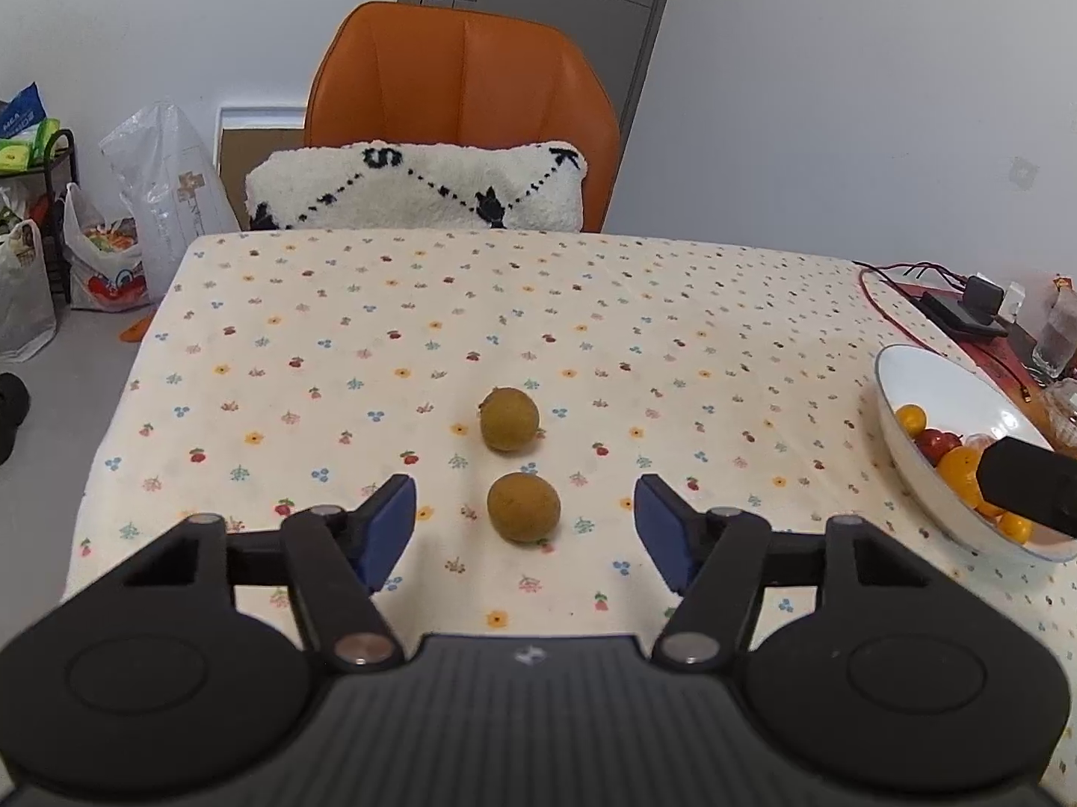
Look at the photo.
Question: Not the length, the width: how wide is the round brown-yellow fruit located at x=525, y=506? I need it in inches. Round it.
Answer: 1 inch

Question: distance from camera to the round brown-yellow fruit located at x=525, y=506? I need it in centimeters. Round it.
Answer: 19 centimeters

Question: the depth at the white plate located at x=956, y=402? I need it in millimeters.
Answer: 341 millimeters

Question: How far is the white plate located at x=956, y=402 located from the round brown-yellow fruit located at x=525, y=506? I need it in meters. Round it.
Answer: 0.37 meters

